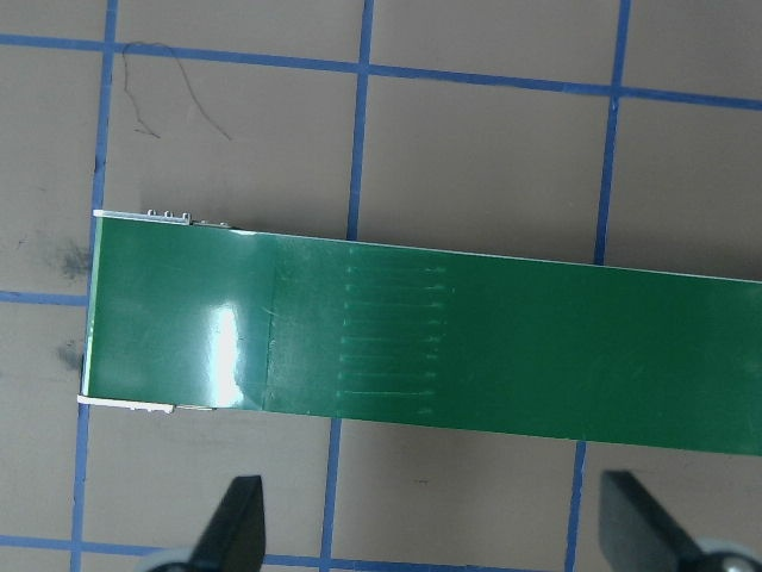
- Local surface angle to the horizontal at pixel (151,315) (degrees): 0
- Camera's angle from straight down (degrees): 2
